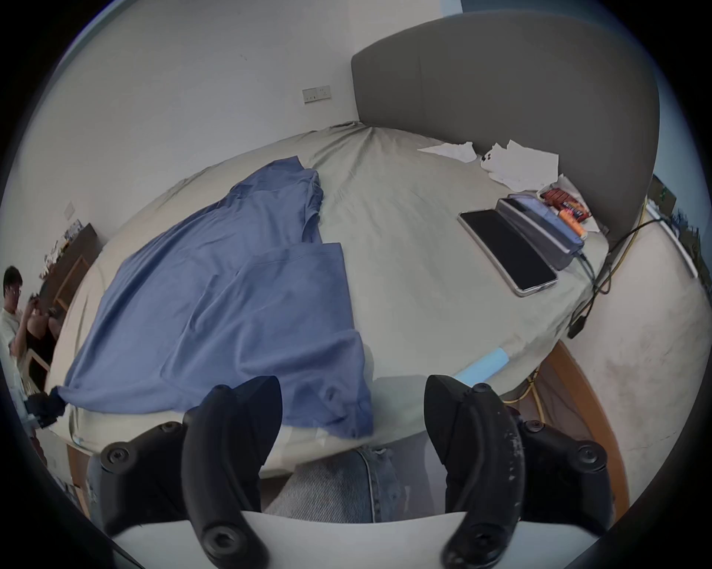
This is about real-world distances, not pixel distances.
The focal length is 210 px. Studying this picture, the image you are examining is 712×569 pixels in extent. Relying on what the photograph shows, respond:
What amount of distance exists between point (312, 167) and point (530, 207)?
51.2 centimetres

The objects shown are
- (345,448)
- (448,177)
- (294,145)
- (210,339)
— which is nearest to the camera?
(345,448)

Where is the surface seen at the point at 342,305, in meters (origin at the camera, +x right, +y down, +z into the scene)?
(-0.014, 0.020, 0.201)

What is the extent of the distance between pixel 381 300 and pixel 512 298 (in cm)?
14.1

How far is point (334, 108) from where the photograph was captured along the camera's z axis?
3.463ft

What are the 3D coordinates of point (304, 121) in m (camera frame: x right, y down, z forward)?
(-0.333, -1.049, 1.060)

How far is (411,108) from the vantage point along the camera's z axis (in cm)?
64.3

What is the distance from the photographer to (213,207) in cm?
42.1

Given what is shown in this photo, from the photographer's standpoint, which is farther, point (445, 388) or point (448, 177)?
point (448, 177)

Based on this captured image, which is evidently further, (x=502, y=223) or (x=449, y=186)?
(x=449, y=186)

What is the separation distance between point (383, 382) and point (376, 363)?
0.017 m

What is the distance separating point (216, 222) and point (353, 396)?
17.24 inches

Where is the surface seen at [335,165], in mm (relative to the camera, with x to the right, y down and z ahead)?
(-53, -308, 487)

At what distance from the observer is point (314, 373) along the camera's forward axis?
0.156 m

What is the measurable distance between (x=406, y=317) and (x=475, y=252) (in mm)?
131

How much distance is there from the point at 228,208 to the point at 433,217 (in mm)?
430

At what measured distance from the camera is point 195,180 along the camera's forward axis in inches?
33.73

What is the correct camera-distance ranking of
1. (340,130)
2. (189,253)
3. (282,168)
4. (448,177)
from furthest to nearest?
1. (340,130)
2. (282,168)
3. (448,177)
4. (189,253)

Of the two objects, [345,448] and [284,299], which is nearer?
[345,448]

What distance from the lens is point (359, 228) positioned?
0.938 ft

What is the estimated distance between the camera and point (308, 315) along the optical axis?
0.191 meters

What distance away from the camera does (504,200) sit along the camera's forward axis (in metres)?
0.261

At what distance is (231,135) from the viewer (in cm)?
94.2
